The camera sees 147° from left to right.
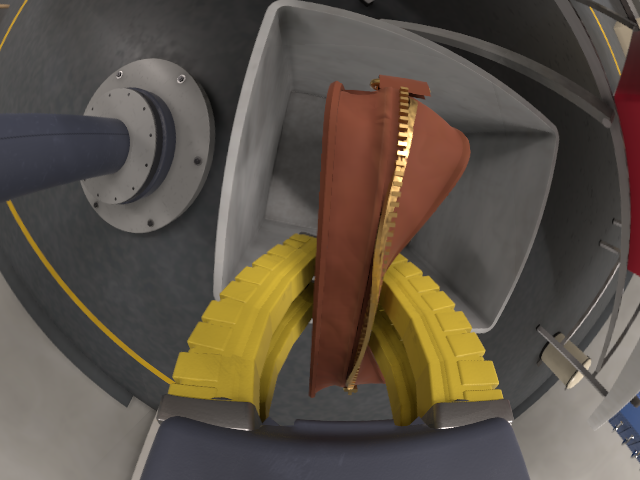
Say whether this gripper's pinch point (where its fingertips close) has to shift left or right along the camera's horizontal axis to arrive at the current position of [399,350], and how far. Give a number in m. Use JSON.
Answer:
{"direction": "right", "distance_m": 0.028}

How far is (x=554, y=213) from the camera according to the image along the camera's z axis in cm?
78.2

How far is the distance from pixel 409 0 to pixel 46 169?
102.2cm

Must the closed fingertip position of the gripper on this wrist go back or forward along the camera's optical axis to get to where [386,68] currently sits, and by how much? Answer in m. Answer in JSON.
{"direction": "forward", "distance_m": 0.176}

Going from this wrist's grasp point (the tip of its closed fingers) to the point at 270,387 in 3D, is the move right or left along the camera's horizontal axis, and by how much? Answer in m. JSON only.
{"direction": "left", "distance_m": 0.028}

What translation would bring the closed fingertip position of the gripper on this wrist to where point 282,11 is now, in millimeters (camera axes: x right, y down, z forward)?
(-52, -287, 58)

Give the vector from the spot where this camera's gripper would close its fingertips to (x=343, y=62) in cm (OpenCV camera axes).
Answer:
(3.1, -31.3, 19.5)

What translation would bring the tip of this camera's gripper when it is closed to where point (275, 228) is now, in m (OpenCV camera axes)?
(-0.125, -0.049, 0.498)

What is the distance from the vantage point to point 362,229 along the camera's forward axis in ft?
0.28

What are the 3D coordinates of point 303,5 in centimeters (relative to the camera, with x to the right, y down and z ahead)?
(-1.9, -26.6, 19.4)

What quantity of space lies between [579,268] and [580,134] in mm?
813

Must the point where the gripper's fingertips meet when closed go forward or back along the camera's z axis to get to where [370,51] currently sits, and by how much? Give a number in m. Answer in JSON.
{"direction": "forward", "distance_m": 0.132}

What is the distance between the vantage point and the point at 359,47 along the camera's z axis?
27.3 cm

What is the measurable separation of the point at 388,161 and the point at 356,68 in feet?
1.27

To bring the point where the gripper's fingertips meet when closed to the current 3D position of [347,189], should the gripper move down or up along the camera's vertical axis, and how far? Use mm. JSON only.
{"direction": "up", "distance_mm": 35}

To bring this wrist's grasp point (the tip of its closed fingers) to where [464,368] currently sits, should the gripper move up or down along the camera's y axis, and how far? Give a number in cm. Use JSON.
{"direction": "down", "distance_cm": 2.0}

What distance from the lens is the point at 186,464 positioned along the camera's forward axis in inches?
1.19

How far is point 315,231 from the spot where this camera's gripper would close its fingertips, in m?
0.56

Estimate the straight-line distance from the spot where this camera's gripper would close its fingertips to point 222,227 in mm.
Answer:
180

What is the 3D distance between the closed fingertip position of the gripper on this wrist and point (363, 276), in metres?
0.06
